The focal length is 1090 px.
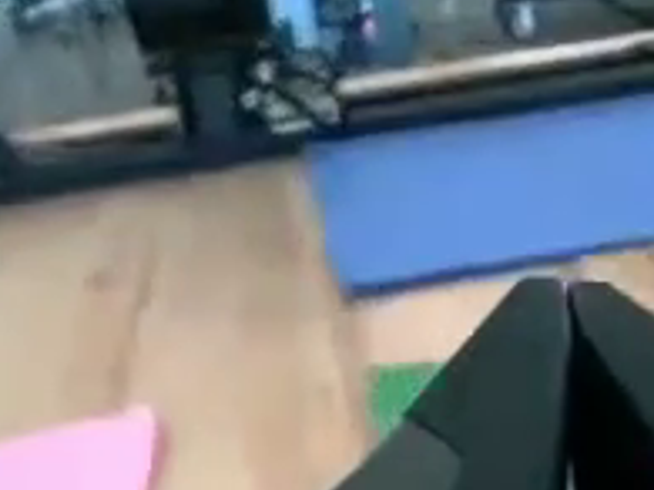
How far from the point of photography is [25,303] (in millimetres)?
614

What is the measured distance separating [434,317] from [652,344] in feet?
1.43

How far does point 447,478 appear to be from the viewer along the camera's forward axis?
0.07 metres

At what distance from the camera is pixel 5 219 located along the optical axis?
0.75 m

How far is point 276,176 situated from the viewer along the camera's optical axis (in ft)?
2.43

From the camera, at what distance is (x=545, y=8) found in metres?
3.46

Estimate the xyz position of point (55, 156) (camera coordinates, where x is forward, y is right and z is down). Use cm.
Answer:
(77.8, -18.2, -6.2)

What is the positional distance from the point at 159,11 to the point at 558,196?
28.5 cm

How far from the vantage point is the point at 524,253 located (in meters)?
0.56

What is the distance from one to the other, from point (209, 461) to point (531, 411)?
0.38 m

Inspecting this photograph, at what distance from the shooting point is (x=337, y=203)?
672 mm

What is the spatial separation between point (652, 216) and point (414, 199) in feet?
0.48

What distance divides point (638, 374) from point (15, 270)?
0.61m

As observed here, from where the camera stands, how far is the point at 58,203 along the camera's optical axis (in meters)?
0.76

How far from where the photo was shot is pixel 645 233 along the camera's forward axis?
562 mm

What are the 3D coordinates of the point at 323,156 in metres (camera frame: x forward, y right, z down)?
(0.756, 0.000, -0.061)

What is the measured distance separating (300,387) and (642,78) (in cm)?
42.6

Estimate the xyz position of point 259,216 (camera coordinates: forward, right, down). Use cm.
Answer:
(68.1, -3.8, -1.8)
